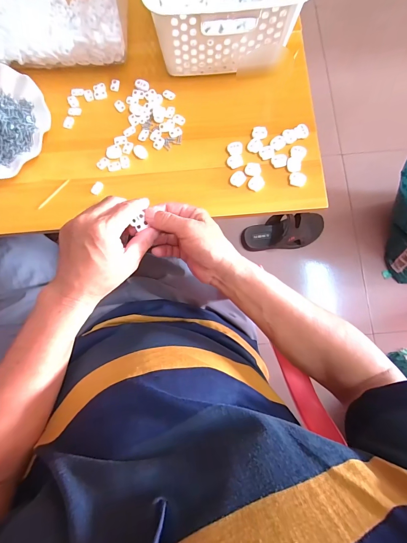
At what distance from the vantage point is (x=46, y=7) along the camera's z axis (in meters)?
0.455

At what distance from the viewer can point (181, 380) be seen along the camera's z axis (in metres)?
0.291

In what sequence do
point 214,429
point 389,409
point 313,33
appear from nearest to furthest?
point 214,429 < point 389,409 < point 313,33

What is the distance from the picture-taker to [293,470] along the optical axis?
20.2 centimetres

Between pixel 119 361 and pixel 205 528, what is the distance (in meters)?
0.187

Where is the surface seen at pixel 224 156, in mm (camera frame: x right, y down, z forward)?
(31, -170, 422)

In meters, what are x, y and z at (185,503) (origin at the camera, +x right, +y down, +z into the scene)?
(-0.012, 0.153, 0.187)

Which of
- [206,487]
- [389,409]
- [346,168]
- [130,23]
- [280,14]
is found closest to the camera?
[206,487]

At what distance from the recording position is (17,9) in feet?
1.457

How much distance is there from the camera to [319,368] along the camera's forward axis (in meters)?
0.344

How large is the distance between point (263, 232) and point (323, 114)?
50.1 centimetres

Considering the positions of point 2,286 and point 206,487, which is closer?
point 206,487

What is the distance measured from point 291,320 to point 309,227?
1.952 ft

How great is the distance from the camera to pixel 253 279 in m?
0.334

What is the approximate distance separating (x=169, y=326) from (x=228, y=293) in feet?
0.331

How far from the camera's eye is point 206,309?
1.515ft

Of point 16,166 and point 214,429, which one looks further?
point 16,166

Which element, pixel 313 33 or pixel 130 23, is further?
pixel 313 33

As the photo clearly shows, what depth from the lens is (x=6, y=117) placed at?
1.347ft

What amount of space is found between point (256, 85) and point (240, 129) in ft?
0.276

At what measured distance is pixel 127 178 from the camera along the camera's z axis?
423 millimetres

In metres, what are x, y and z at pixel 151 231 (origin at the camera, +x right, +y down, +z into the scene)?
(-0.063, -0.049, 0.348)

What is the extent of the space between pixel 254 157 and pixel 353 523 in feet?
1.333
